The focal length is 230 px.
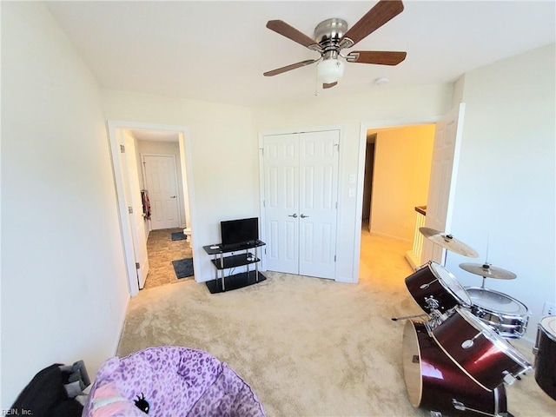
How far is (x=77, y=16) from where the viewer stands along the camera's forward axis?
4.55 feet

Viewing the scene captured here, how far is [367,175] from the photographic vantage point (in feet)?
20.9

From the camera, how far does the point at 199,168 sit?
3039mm

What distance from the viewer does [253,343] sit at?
2066 mm

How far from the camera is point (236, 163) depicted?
329 cm

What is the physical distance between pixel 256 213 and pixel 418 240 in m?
2.63

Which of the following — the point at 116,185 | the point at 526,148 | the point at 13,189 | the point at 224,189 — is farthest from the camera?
the point at 224,189

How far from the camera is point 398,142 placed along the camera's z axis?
16.0 ft

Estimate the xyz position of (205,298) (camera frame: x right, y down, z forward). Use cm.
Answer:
(-87, 108, 281)

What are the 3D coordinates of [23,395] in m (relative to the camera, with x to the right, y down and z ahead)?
(-0.88, 0.65, 0.81)

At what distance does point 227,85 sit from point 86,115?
50.5 inches

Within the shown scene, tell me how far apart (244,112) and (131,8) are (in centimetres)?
196

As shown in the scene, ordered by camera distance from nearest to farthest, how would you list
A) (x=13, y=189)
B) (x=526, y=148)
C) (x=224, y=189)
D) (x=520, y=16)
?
(x=13, y=189) < (x=520, y=16) < (x=526, y=148) < (x=224, y=189)

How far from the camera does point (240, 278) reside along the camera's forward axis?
3303 millimetres

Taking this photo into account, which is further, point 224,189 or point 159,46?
point 224,189

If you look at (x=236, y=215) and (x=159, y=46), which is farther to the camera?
(x=236, y=215)

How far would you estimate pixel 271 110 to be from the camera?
3176mm

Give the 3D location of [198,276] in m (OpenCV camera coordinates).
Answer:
(-1.10, 0.94, 3.22)

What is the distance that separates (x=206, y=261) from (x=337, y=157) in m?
2.24

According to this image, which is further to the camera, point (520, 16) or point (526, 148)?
point (526, 148)

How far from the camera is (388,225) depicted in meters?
5.20

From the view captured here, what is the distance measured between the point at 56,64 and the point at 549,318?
3367 millimetres

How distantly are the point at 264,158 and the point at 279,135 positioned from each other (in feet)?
1.25
